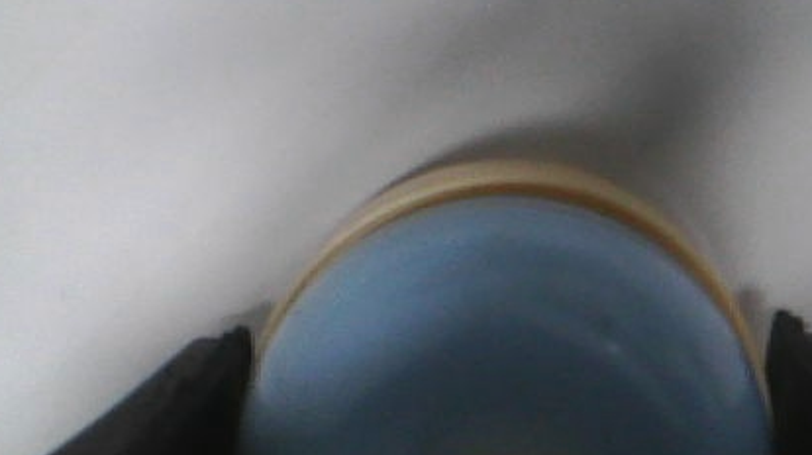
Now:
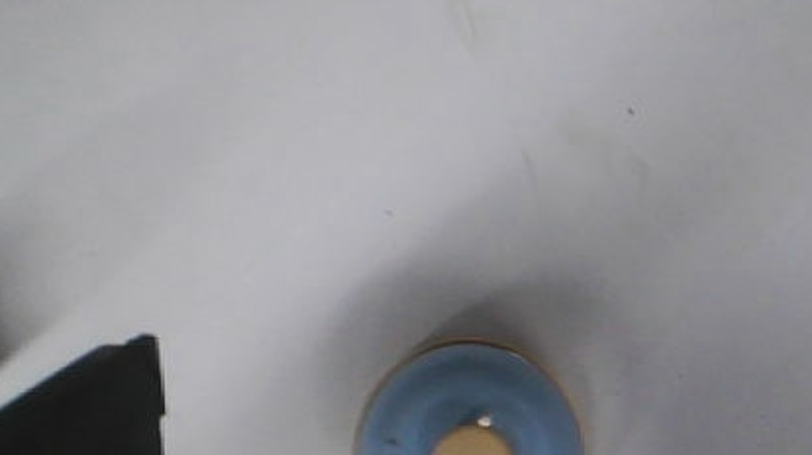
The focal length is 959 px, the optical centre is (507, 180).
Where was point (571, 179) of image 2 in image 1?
out of view
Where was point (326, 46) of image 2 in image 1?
out of view
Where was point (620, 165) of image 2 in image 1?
out of view
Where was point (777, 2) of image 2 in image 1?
out of view
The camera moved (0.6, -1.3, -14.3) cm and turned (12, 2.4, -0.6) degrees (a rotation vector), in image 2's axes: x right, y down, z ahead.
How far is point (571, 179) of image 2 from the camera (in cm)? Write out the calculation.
In image 1: out of view, so can't triangulate
Depth ≈ 28.2 cm
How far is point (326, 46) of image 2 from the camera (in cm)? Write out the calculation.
In image 1: out of view, so can't triangulate
Depth ≈ 28.5 cm
